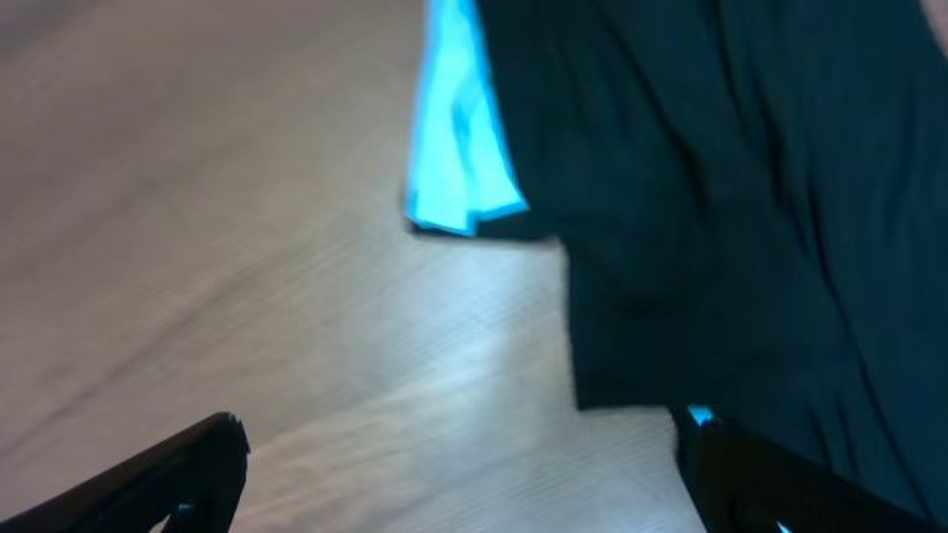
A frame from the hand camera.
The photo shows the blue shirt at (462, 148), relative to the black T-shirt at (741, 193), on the left.
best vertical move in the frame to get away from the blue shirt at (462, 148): down
